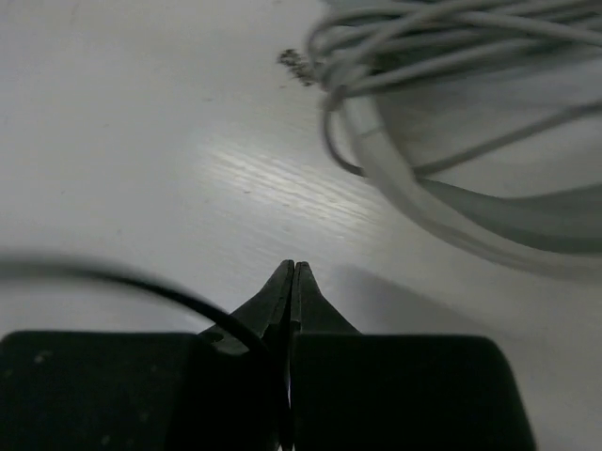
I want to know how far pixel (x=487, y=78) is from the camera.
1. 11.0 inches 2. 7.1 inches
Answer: 2
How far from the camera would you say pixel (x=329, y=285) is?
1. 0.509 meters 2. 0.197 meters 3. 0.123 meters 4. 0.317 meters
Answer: 2
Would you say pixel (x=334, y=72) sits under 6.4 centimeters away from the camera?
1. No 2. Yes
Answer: 1
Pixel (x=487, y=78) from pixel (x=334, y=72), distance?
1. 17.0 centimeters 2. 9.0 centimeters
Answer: 2
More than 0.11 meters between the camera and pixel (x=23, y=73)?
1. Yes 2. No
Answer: 1
